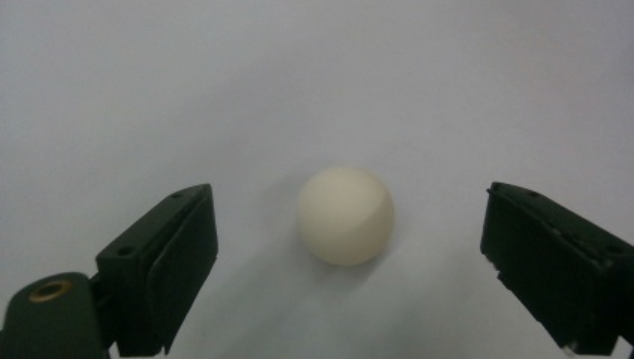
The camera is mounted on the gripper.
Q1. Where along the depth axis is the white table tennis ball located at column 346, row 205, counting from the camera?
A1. 11.6 centimeters

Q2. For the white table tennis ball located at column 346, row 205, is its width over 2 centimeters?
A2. Yes

